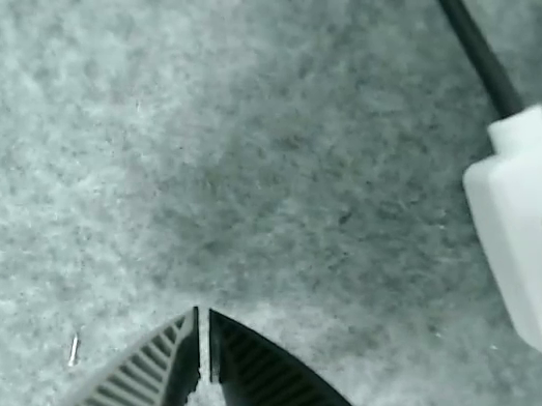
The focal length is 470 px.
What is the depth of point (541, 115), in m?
0.099
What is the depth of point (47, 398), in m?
0.132
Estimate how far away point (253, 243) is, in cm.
11.8
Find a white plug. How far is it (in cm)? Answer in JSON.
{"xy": [528, 191], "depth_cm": 9.5}
